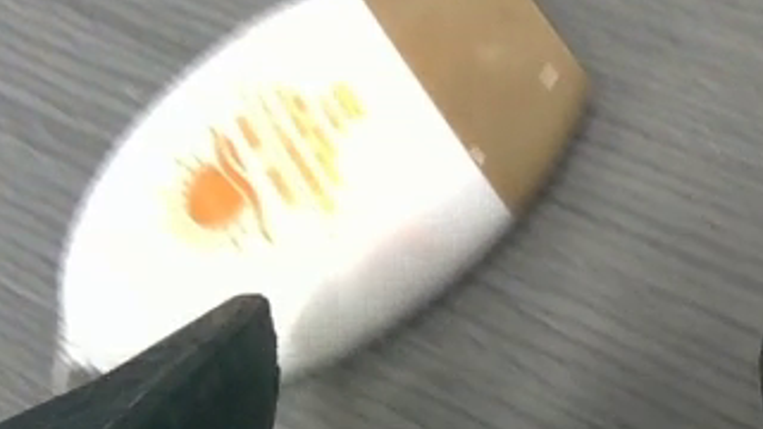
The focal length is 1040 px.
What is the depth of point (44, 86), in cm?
21.4
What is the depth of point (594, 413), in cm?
17.3
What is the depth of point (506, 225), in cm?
18.2
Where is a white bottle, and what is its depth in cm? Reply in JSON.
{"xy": [342, 153], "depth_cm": 17.3}
